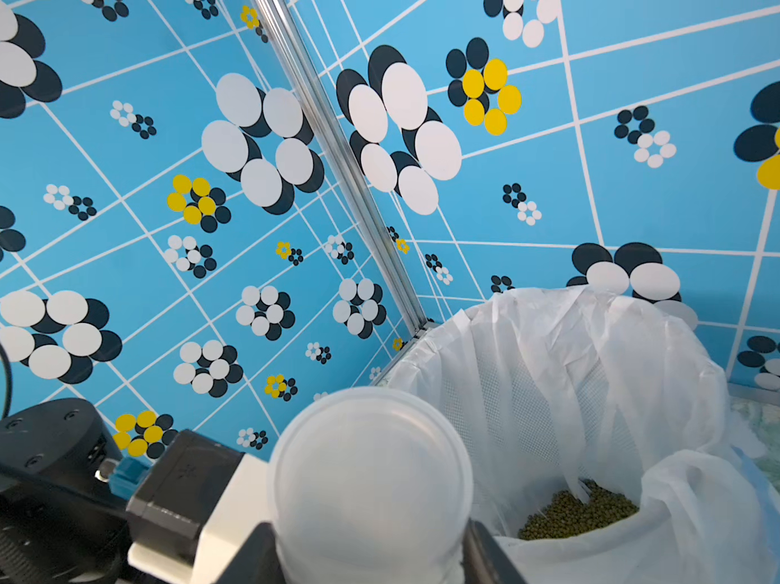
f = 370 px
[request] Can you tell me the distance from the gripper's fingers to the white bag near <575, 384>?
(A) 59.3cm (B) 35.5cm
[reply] B
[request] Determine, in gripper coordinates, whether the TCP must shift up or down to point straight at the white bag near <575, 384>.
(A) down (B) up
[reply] A
